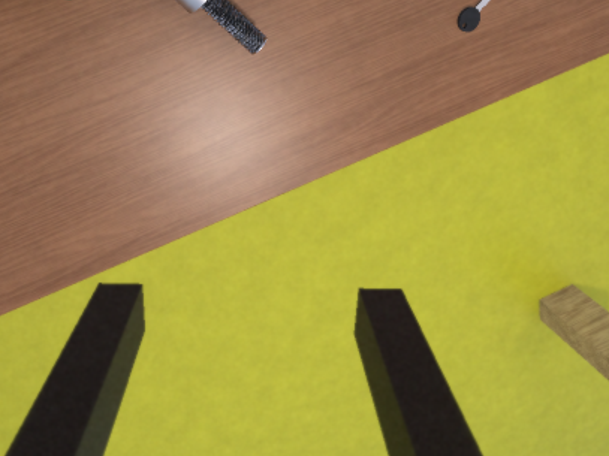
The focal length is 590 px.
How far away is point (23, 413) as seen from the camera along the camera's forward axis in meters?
1.53

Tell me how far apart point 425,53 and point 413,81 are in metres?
0.02

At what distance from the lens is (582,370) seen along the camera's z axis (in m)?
2.37

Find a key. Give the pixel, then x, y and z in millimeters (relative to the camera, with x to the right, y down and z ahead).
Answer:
(473, 14), at (130, -165, 469)

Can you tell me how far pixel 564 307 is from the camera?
6.583 ft

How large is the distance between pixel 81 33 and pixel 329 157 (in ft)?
0.69

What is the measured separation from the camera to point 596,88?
1693 mm

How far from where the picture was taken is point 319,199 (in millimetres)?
1542

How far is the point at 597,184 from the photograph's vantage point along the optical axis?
1.89 m

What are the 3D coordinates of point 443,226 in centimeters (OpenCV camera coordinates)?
(39.9, -0.4, 174.3)

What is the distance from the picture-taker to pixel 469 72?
497 millimetres

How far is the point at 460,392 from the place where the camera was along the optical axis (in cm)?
216.9

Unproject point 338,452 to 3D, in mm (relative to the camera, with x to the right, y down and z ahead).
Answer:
(119, 792, 2096)
